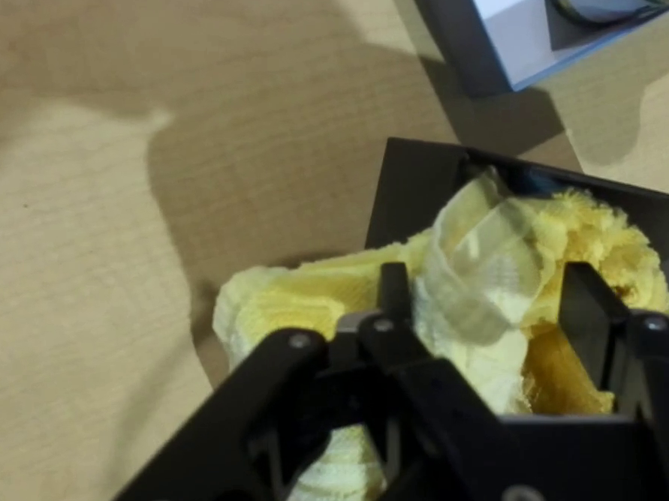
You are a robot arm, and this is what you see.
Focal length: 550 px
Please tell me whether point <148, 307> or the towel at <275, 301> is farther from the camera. point <148, 307>
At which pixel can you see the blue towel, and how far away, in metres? not found
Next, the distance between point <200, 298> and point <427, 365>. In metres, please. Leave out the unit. 0.202
